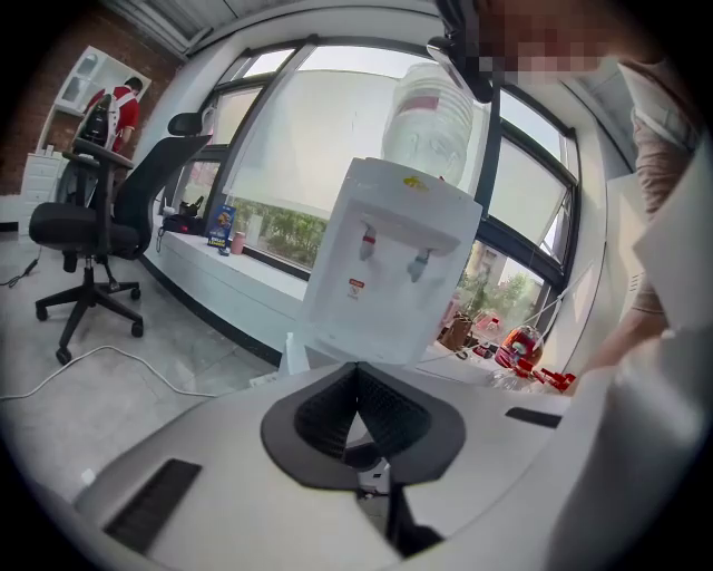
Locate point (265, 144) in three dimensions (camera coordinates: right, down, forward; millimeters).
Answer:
(-650, -1015, 939)

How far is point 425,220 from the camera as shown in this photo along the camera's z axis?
1.006ft

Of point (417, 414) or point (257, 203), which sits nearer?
point (417, 414)

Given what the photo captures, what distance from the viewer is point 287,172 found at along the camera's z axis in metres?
0.952

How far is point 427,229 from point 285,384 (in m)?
0.337

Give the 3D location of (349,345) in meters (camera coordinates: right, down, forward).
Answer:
(-0.012, 0.139, 0.363)

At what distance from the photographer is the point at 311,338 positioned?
1.215 feet

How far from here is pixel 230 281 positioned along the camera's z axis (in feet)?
2.305

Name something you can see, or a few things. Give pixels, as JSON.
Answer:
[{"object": "white water dispenser", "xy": [390, 268]}, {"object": "bottle", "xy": [429, 113]}, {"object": "office chair", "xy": [95, 224]}]

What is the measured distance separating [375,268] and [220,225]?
3.515 ft

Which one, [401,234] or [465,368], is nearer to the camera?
[401,234]

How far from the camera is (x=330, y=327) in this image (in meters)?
0.389

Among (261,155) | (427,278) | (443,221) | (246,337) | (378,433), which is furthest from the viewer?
(261,155)

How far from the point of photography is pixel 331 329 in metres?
0.386

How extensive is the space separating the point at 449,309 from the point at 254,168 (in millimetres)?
1498

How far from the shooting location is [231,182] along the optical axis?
98.8 cm

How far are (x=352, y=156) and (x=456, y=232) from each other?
915 mm

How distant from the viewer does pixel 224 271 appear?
70.0cm
